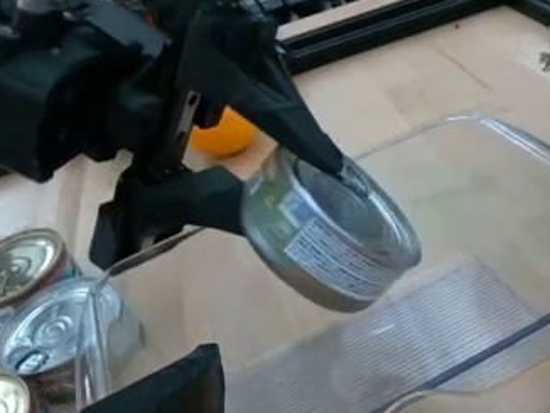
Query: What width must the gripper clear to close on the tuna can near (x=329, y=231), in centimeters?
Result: 7.5
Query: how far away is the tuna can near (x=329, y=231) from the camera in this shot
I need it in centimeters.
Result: 21.8
